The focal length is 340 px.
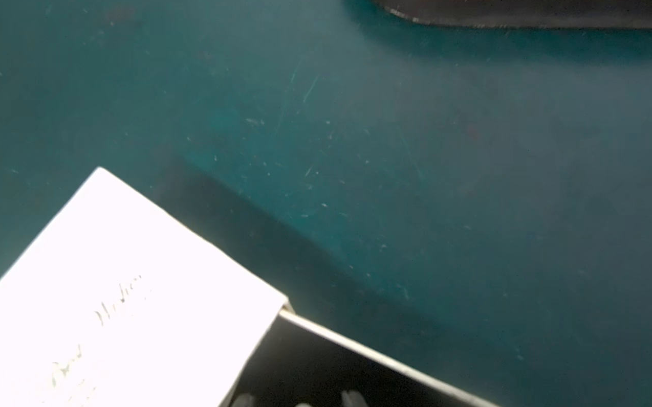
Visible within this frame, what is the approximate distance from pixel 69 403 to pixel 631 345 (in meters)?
0.19

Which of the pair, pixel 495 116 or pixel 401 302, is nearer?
pixel 401 302

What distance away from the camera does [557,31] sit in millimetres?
204

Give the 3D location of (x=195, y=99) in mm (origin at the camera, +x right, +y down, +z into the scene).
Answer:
(-68, -50, 174)

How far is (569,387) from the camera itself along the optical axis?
133 millimetres

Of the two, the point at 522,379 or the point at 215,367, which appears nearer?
the point at 215,367

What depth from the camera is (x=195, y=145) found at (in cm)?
16.3

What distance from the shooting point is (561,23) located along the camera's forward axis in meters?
0.20

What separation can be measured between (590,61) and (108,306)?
0.24 metres

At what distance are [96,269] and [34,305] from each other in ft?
0.07

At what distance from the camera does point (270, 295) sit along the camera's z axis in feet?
0.34

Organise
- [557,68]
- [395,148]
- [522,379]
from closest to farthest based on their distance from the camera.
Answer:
[522,379] < [395,148] < [557,68]

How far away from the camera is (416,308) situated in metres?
0.14

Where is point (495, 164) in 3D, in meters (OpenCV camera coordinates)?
(0.076, -0.016, 0.169)

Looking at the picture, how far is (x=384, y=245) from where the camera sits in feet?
0.49

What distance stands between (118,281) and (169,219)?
24mm

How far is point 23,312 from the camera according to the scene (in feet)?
0.31

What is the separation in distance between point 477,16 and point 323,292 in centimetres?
15.4

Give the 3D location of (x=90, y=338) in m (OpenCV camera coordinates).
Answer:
(-0.071, 0.038, 0.095)

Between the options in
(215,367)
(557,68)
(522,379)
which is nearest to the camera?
(215,367)

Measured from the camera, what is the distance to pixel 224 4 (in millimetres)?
201

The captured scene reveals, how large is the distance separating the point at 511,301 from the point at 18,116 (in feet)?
0.81
